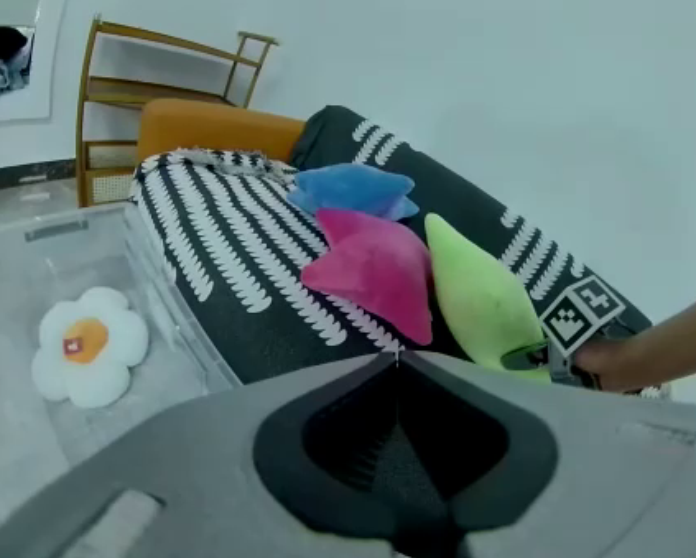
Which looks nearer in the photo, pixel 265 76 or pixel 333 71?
pixel 333 71

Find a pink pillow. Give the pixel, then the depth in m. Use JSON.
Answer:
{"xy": [372, 270], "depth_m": 0.423}

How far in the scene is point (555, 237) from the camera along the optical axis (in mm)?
613

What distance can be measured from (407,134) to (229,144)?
2.024ft

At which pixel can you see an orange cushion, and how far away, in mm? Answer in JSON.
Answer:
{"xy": [214, 125], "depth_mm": 618}

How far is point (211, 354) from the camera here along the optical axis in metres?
0.445

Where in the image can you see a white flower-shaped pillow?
[88,341]

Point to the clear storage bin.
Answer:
(61, 232)

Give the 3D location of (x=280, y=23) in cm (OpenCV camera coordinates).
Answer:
(-45.7, -133.3, 92.1)

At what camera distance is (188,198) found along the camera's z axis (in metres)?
0.544

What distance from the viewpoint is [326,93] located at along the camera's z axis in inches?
36.32

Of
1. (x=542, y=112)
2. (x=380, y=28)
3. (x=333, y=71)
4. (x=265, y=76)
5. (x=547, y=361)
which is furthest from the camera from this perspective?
(x=265, y=76)

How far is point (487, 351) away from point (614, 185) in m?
0.718

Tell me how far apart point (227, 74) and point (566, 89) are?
5.155 feet

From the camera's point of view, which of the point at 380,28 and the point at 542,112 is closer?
the point at 542,112

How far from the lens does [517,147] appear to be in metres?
0.592

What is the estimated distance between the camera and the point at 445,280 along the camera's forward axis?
0.395 metres

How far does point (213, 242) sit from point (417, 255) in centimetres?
41.5

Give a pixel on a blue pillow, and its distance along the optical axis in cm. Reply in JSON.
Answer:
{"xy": [351, 191], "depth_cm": 54.2}

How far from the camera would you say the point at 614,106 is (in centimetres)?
35.9

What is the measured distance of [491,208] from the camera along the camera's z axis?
656 millimetres

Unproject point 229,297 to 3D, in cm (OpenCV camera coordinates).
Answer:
(-21.3, 3.6, 44.5)

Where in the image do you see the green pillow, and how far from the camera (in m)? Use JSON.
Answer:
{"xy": [477, 290], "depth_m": 0.359}
